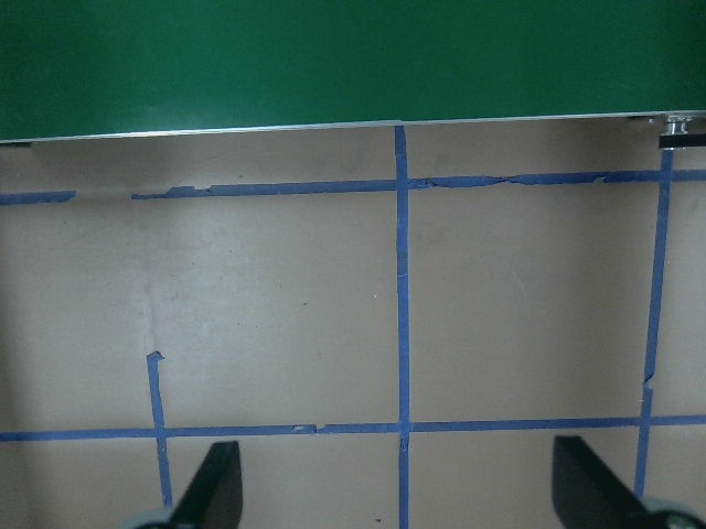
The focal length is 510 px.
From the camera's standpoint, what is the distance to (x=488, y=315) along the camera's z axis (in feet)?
1.61

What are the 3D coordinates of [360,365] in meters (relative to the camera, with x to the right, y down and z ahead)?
(0.003, 0.100, 0.504)

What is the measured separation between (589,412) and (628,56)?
332mm

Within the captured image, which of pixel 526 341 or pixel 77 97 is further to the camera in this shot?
pixel 526 341

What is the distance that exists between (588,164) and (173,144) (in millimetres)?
379

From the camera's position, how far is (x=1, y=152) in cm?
47.2

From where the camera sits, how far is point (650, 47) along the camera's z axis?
37.6 centimetres

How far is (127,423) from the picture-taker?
1.711 ft

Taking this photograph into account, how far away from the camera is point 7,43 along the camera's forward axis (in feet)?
1.27

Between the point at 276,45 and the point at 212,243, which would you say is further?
the point at 212,243

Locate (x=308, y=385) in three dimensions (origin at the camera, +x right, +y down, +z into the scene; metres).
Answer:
(-0.049, 0.121, 0.509)

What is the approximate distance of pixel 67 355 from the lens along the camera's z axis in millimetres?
508

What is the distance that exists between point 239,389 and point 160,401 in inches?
3.25

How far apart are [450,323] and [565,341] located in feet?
0.37

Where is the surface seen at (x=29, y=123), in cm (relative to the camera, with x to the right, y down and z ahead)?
(-25.7, -11.0, 39.7)

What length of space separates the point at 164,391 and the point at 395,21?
1.326ft

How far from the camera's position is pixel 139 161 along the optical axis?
0.47 metres

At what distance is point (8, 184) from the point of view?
47.7 centimetres

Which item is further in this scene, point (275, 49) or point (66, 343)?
point (66, 343)

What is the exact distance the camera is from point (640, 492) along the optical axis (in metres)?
0.52

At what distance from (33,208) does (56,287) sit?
0.08m
